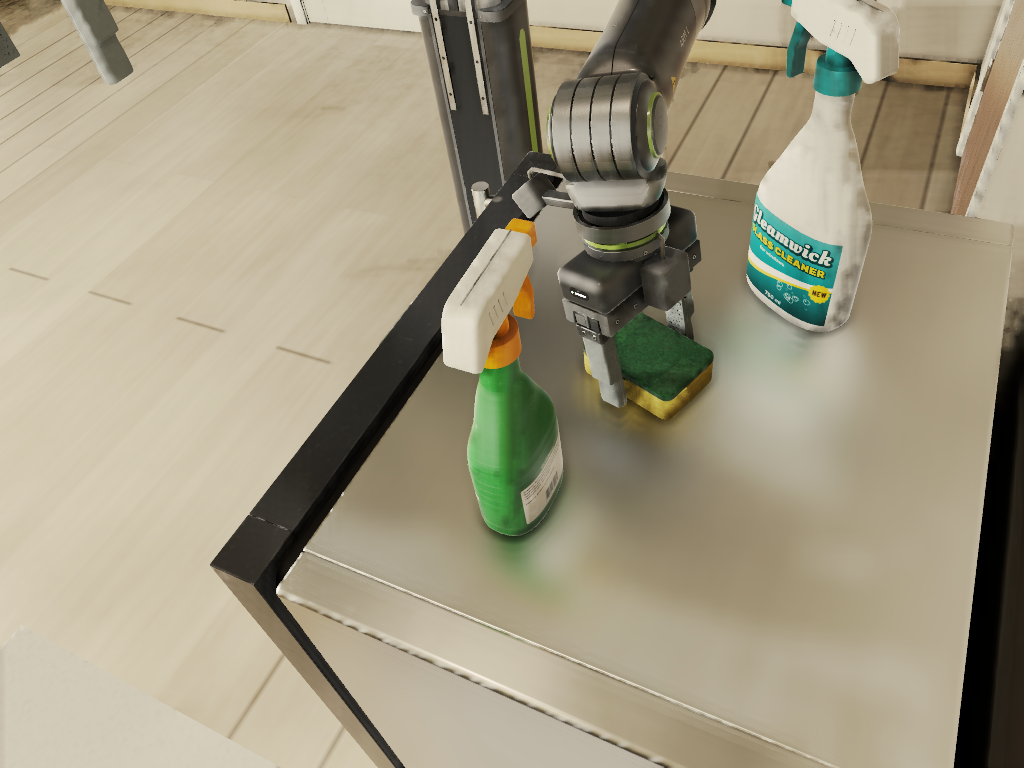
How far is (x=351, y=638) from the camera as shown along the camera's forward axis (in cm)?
58.0

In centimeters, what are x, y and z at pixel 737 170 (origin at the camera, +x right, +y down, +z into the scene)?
(67.6, -64.0, 234.6)

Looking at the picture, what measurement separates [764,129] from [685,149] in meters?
0.264

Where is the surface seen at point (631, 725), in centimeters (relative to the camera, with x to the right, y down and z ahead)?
(7.5, 21.3, 48.8)

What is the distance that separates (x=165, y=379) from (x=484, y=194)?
4.621 ft

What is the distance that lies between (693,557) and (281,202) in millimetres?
2276

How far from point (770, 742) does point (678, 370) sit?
28.1cm

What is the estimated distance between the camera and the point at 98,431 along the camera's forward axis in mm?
1948

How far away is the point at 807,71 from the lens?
2661 millimetres

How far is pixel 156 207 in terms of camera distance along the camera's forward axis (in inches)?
102.70

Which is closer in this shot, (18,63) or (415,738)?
(415,738)

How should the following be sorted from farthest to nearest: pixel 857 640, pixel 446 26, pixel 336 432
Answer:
pixel 446 26, pixel 336 432, pixel 857 640

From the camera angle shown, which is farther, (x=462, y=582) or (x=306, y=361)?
(x=306, y=361)

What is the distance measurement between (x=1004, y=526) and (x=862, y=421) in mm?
170

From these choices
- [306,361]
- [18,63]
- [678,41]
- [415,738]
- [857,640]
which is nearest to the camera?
[857,640]

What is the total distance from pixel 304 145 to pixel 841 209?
247.9cm

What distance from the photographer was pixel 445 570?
577 mm

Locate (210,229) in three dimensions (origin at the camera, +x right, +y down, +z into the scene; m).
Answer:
(-0.957, -0.490, 2.482)

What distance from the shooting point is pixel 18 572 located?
1695 millimetres

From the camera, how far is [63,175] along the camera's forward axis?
283.0 centimetres

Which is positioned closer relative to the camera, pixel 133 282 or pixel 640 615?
pixel 640 615

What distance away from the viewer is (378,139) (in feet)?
8.941

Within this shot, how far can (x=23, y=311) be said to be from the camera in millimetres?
2316
